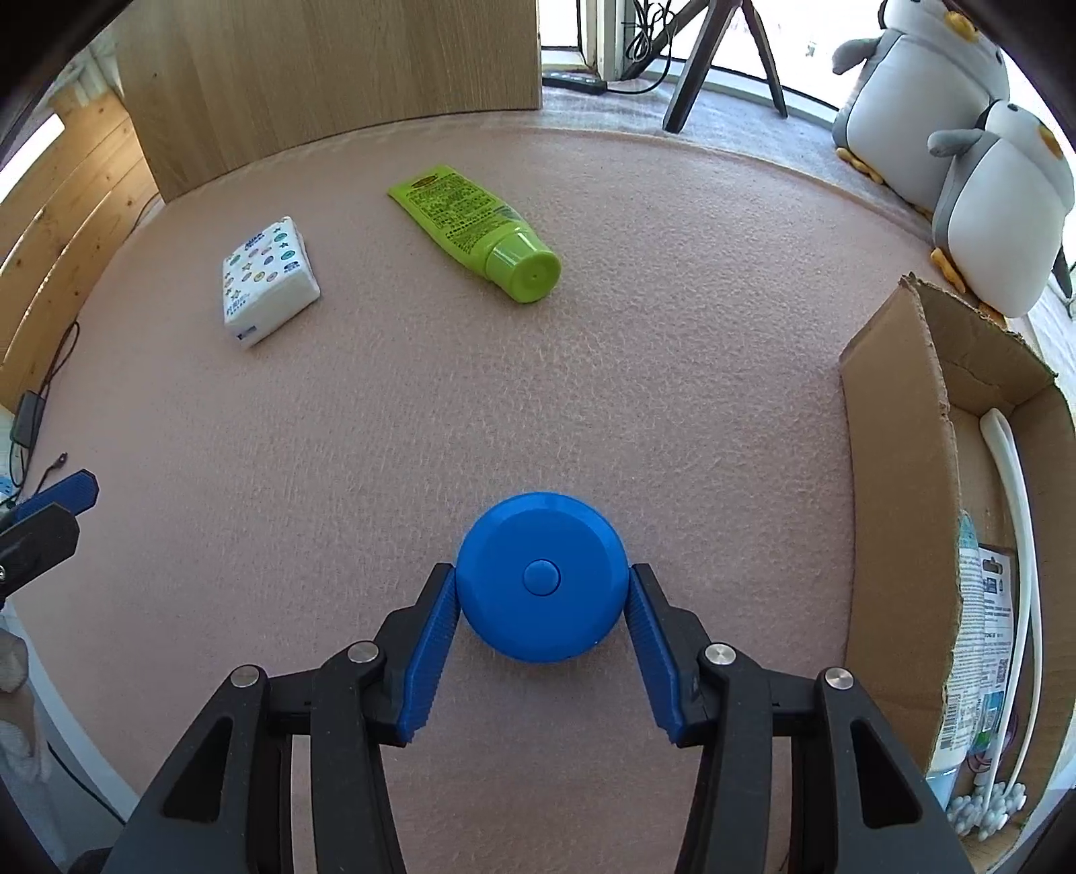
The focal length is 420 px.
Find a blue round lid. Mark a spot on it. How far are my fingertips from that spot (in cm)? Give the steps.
Where the fingertips would meet: pixel (543, 581), depth ~ 12.9 cm
Blue round lid: pixel (539, 569), depth ~ 10.6 cm
Forward = object depth - fingertip depth = 10.6 - 12.9 = -2.3 cm
Right of the fingertips ~ -0.1 cm
Down from the fingertips ~ -1.0 cm
Total distance = sqrt(forward**2 + right**2 + down**2) = sqrt((-2.3)**2 + (-0.1)**2 + (-1.0)**2) = 2.5 cm
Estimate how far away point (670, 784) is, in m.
0.109
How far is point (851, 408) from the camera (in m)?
0.143
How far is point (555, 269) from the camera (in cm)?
16.4
